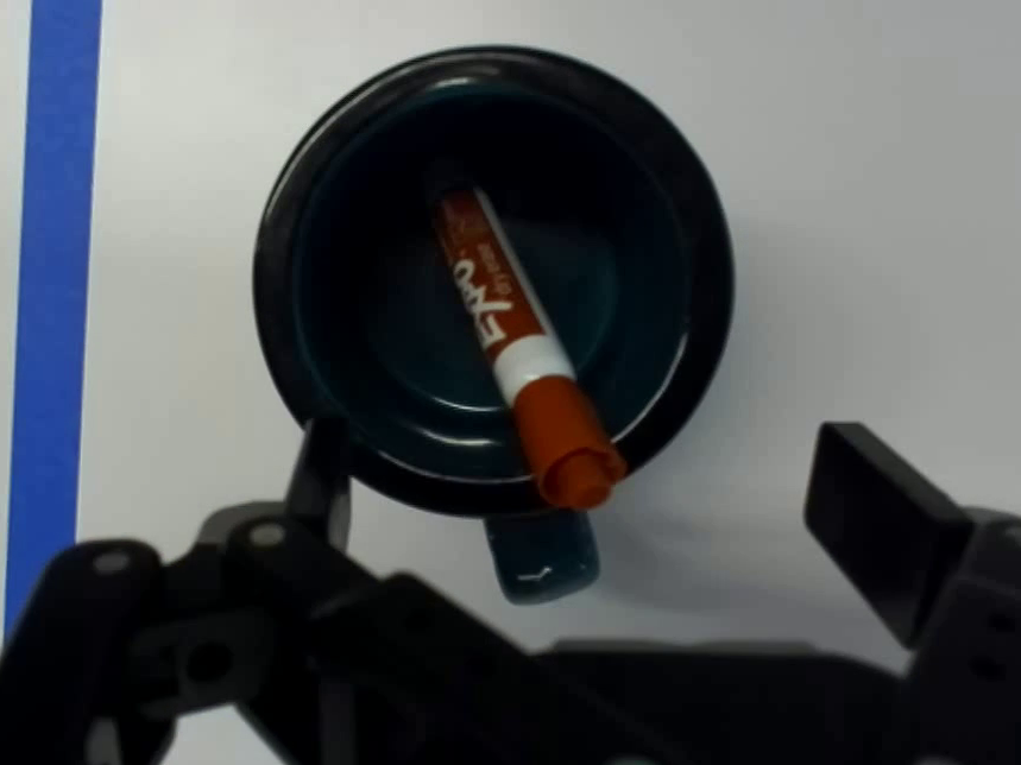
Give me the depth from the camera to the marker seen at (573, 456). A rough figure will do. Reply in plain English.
It's about 17 cm away.

